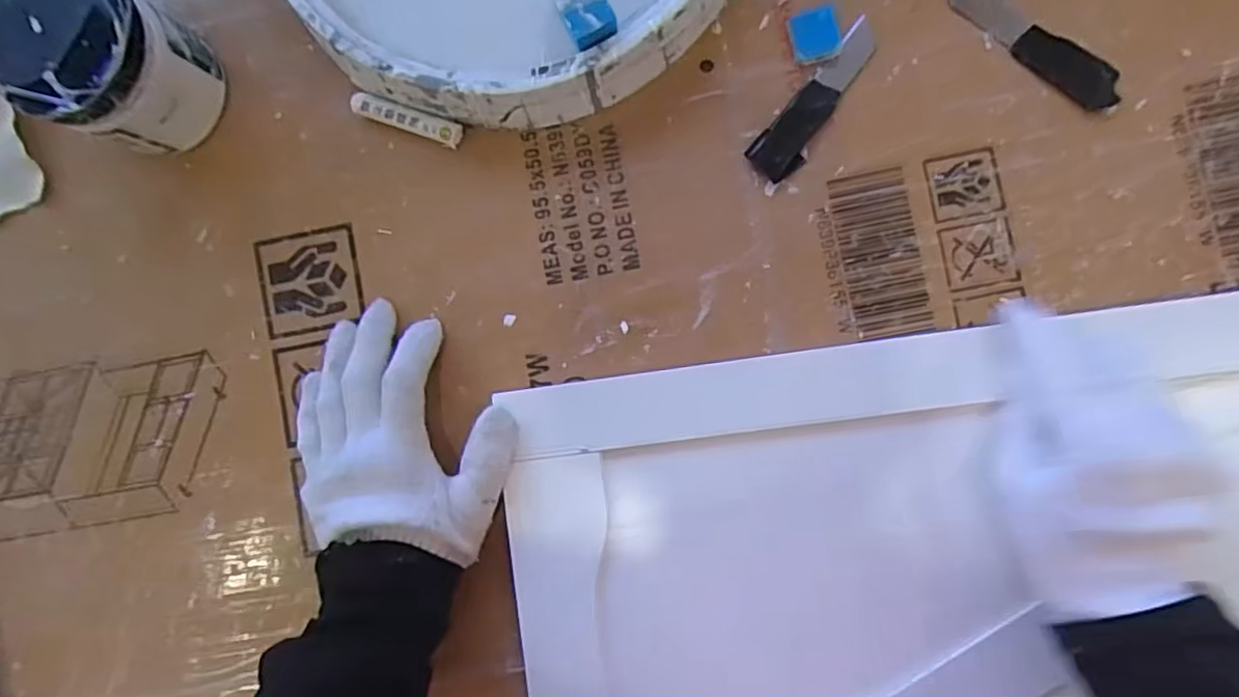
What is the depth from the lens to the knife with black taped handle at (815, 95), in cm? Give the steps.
Edges: (872, 34), (756, 172)
Actual size parallel to the image plane ~ 10.1 cm
Apparent size = sqrt((872 - 756)**2 + (172 - 34)**2) = 180 px
Focal length ~ 650 px
Distance = focal length * actual size / apparent size = 650 * 10.1 / 180 = 36.5 cm
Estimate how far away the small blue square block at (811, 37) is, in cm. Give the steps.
Edges: (808, 8), (821, 62)
Actual size parallel to the image plane ~ 3.1 cm
Apparent size = sqrt((821 - 808)**2 + (62 - 8)**2) = 56 px
Distance = focal length * actual size / apparent size = 650 * 3.1 / 56 = 36.0 cm
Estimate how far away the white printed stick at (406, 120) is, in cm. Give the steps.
Edges: (350, 98), (462, 138)
Actual size parallel to the image plane ~ 7.0 cm
Apparent size = sqrt((462 - 350)**2 + (138 - 98)**2) = 119 px
Distance = focal length * actual size / apparent size = 650 * 7.0 / 119 = 38.2 cm
